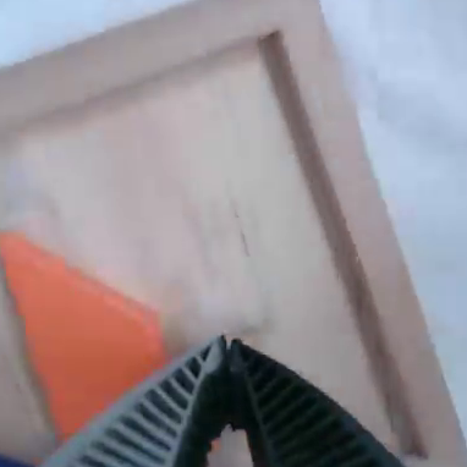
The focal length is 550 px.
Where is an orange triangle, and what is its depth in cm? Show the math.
Pixel: (71, 318)
Edges: (25, 338), (132, 298)
Apparent size = sqrt((132 - 25)**2 + (338 - 298)**2) = 114 px
True size ~ 2.4 cm
Distance from the camera = focal length * true size / apparent size = 550 * 2.4 / 114 = 11.6 cm
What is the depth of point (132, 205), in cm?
12.1
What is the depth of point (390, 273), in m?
0.129
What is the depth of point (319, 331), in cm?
13.0
